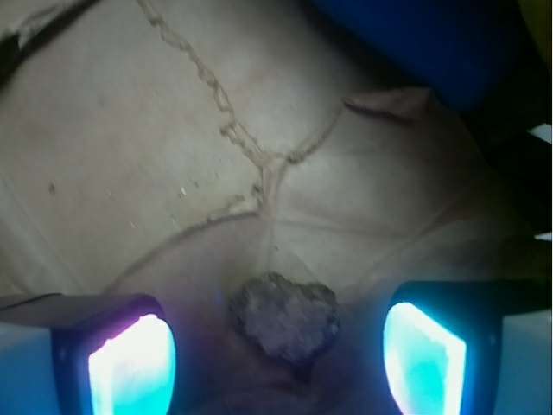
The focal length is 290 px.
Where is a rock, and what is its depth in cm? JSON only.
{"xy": [287, 317], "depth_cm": 8.2}
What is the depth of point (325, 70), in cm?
10.8
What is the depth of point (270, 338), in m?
0.081
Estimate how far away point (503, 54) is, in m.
0.073
